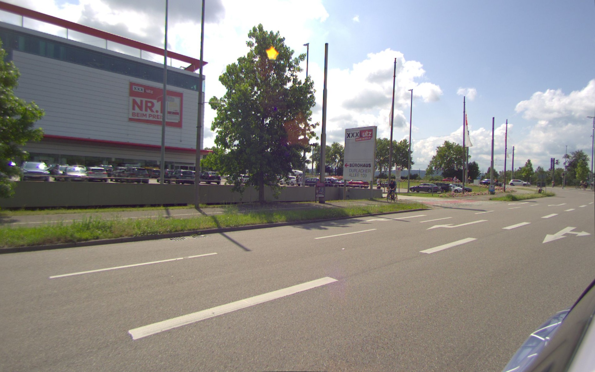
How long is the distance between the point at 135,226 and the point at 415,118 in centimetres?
4023

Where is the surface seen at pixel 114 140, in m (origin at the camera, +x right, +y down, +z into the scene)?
(-34.51, -7.68, 59.23)

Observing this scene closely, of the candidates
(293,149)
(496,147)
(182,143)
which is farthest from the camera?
(182,143)

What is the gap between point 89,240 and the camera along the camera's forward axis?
765 cm

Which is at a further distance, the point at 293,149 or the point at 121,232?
the point at 293,149

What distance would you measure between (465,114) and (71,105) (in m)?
67.5

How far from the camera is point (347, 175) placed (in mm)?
26119

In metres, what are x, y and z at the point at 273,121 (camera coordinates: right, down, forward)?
(-1.22, -3.59, 18.95)

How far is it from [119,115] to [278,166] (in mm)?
58563

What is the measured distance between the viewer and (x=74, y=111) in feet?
195

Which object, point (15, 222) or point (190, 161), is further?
point (190, 161)

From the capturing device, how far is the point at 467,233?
30.7ft

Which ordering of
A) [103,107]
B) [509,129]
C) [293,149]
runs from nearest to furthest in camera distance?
[293,149] < [509,129] < [103,107]

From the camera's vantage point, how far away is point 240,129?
15343 millimetres

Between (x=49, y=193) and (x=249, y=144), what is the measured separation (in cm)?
1079

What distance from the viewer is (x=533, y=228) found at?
34.5 ft

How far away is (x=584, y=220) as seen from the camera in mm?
13062

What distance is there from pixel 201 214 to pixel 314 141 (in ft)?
28.6

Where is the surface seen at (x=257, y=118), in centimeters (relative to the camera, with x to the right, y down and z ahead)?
(-202, -338, 1705)

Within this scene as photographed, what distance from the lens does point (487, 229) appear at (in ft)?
33.8

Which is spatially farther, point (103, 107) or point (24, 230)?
point (103, 107)

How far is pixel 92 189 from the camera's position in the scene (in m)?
17.5

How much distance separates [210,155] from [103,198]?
6525 millimetres
